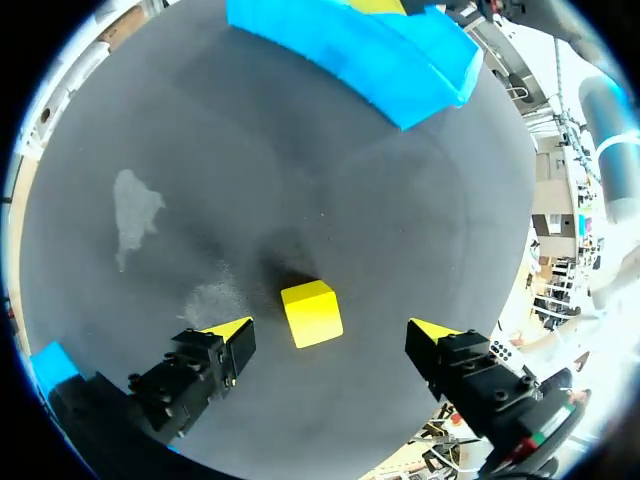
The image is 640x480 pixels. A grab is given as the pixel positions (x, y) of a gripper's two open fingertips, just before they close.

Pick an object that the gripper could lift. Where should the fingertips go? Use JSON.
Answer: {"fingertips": [[269, 317], [343, 296]]}

